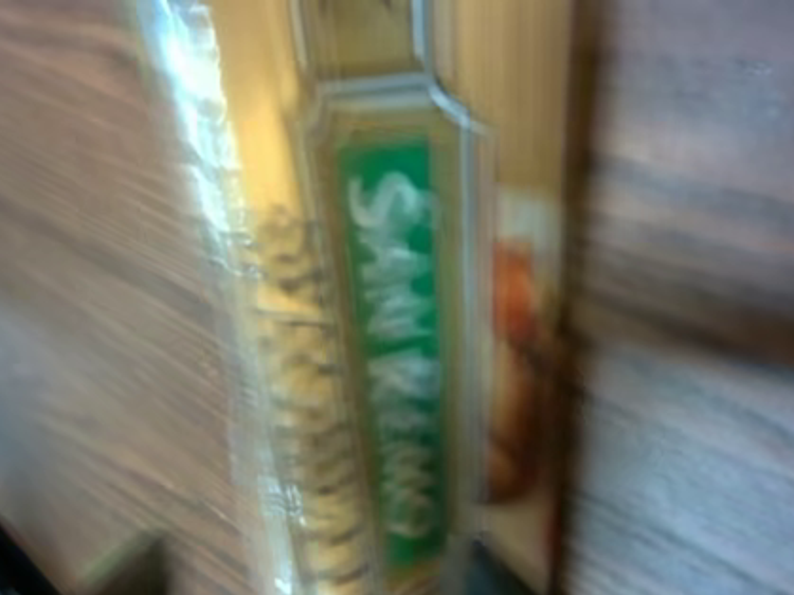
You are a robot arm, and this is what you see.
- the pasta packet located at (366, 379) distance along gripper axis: 11 mm
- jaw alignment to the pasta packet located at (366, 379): 8 mm to the right; 26 mm up
